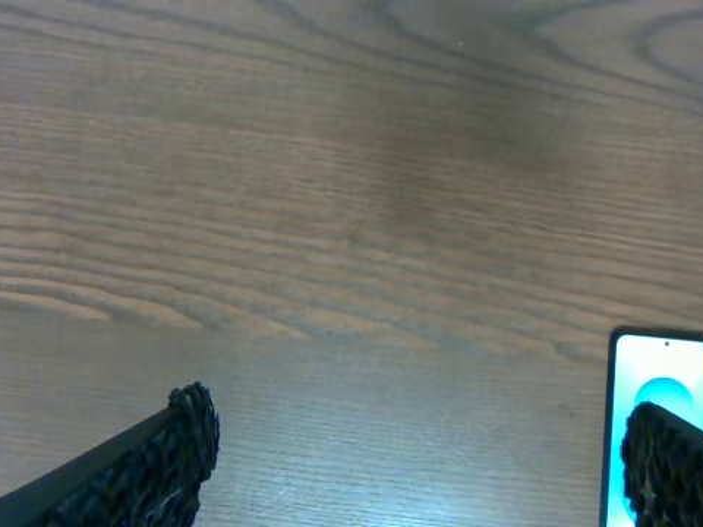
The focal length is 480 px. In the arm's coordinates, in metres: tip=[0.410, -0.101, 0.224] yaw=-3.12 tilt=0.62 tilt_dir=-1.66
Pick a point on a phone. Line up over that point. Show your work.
Phone: pixel (662, 372)
Where the gripper would land: (391, 368)
Error right in the image ≈ 0.186 m
Error up in the image ≈ -0.001 m
Image right, in the arm's axes = (cos(yaw), sin(yaw)) = (cos(-3.12), sin(-3.12)) = (-1.000, -0.022)
Image up, in the arm's axes = (-sin(yaw), cos(yaw)) = (0.022, -1.000)
Move = error right × image right + error up × image up = 0.186 × (-1.000, -0.022) + (-0.001) × (0.022, -1.000) = (-0.186, -0.003) m
Target = tip + move = (0.410, -0.101) + (-0.186, -0.003) = (0.224, -0.104) m
Distance to move = √((-0.186)² + (-0.003)²) = 0.186 m
Already lined up (within 0.02 m)? 0.186 ≥ 0.02, so no
